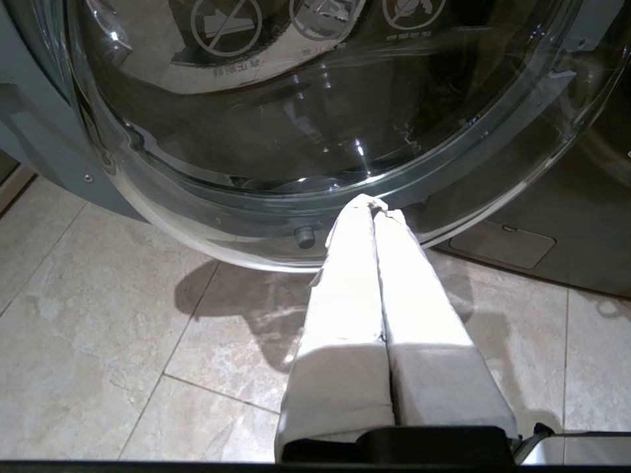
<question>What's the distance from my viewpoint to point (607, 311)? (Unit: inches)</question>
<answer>Approximately 29.8in.</answer>
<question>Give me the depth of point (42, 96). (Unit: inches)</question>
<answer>The camera is 11.8in from point (42, 96).</answer>
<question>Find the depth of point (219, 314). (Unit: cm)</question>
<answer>I'd estimate 77.8cm.</answer>
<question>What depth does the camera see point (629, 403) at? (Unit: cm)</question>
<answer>Its depth is about 67.4cm.</answer>
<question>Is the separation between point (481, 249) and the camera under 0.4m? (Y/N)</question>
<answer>N</answer>
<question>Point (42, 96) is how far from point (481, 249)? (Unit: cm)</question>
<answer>68.9cm</answer>
